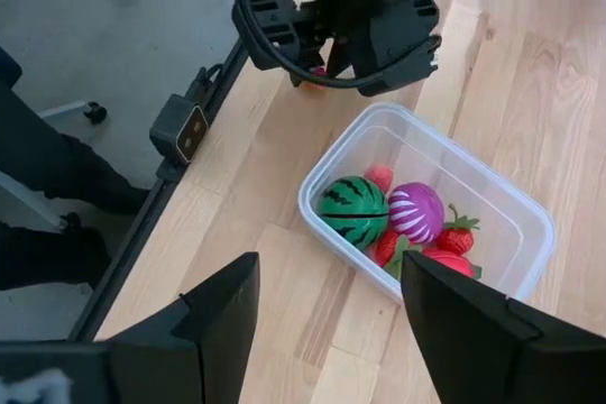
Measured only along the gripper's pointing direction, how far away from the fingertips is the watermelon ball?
About 16 cm.
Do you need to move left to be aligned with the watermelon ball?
Nope.
